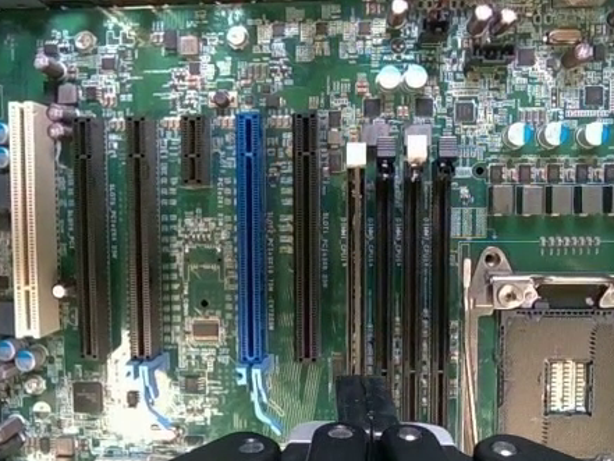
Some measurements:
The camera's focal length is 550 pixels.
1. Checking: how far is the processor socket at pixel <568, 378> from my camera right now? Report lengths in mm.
196
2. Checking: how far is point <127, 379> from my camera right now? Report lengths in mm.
210
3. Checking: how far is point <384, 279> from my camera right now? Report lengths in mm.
198
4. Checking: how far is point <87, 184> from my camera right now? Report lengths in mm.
200
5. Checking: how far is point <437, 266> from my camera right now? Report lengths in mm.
197
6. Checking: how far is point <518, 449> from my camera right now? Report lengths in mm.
103
